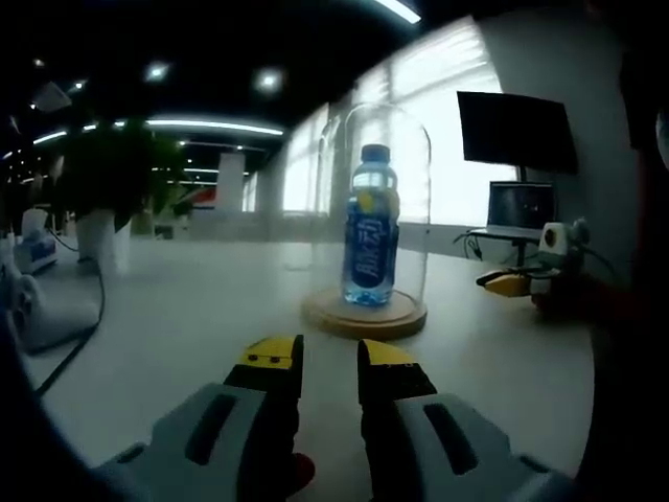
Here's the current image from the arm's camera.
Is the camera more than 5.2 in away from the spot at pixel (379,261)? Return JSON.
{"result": true}
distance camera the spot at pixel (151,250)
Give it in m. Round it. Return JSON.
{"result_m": 0.60}
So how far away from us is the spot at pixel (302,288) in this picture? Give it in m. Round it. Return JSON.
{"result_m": 0.39}
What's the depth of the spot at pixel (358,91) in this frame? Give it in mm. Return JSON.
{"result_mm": 2455}
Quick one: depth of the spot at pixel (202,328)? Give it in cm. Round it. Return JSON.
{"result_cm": 19}
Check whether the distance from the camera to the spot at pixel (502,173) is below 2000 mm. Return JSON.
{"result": true}
